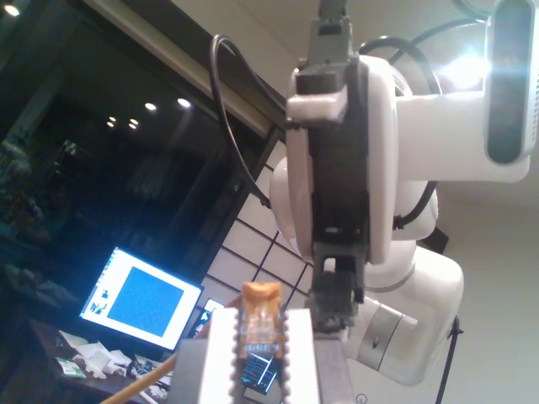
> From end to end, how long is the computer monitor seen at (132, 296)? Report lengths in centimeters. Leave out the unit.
49.2
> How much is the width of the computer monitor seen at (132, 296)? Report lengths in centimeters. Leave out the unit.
33.6
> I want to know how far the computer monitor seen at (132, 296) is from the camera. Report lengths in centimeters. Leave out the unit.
243.3
